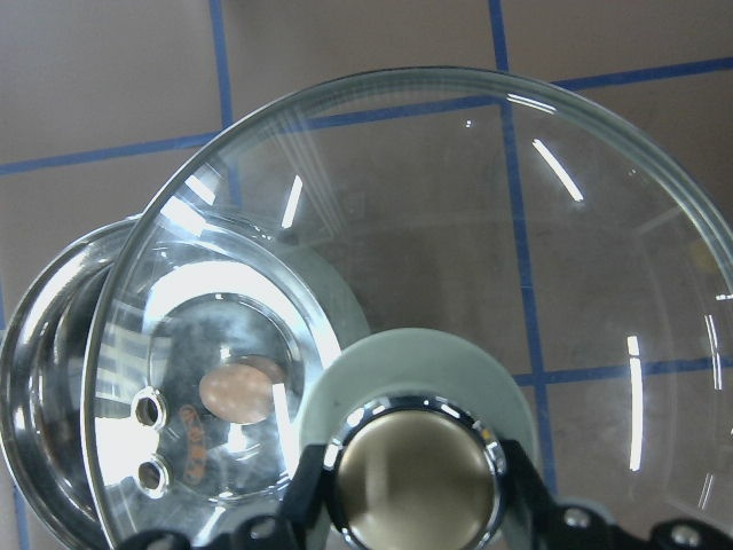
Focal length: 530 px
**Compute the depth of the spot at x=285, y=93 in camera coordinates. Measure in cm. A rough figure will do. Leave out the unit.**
46

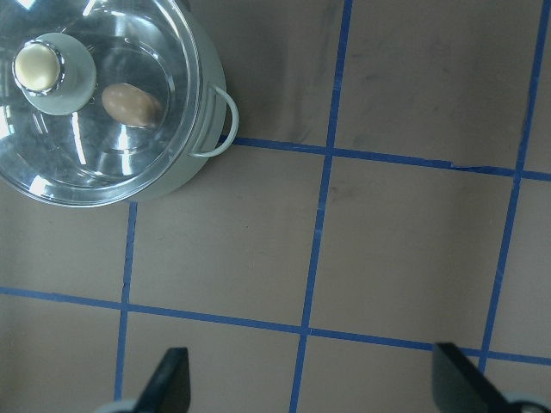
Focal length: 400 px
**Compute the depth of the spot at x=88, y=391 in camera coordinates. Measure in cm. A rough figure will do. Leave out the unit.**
55

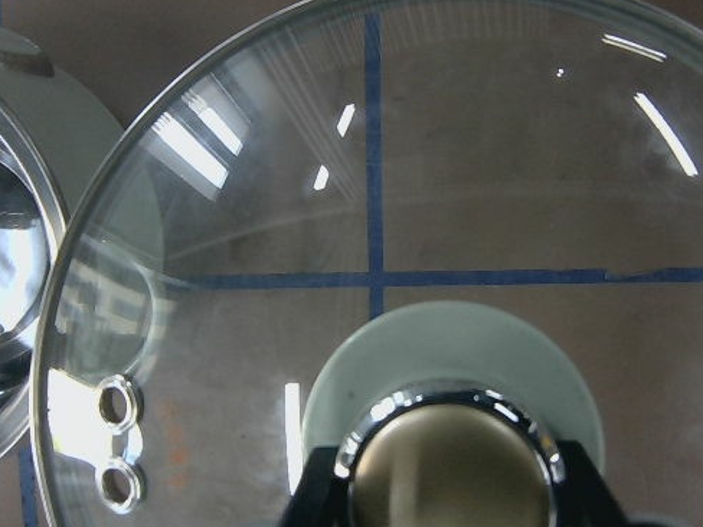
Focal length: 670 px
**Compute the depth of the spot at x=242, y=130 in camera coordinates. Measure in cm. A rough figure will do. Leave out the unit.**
21

